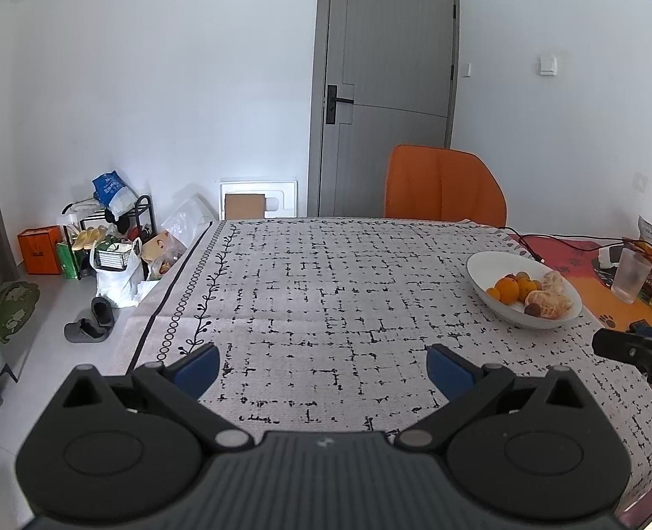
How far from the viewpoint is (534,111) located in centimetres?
102.6

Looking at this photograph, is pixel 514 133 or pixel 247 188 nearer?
pixel 514 133

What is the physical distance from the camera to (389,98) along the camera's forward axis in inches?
65.67

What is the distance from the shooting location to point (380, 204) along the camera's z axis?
196.3 centimetres

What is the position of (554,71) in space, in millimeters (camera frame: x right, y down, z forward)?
(921, -788, 830)

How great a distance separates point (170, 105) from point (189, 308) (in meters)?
1.702

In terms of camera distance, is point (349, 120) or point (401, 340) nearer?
point (401, 340)

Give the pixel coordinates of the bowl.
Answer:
[488, 281]

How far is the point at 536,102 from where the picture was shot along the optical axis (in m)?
1.002

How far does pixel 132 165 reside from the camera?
165.4 cm

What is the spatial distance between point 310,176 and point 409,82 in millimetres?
859

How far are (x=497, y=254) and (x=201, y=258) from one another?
511mm

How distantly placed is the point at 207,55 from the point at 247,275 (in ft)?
5.441

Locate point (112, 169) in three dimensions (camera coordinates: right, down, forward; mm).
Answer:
(-1394, -633, 1636)

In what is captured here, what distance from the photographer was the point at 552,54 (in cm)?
81.3

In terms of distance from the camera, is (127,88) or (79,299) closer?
(127,88)

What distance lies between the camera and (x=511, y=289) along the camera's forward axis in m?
0.401

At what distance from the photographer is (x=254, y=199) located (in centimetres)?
182.2
